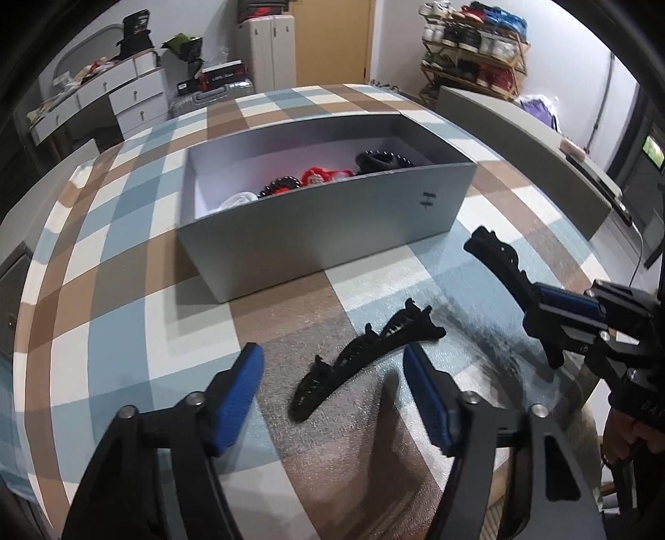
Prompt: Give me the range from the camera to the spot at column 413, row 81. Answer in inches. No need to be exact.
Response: I'd estimate 60 inches.

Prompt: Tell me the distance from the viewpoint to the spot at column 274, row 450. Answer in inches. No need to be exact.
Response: That's 4 inches.

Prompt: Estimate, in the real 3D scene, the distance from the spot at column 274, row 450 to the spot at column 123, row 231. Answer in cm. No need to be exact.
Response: 24 centimeters

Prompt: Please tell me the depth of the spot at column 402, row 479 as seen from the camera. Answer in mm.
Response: That's 94 millimeters.

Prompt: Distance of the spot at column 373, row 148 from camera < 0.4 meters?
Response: yes

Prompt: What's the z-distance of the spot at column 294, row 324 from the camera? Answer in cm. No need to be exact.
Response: Close to 14 centimeters.

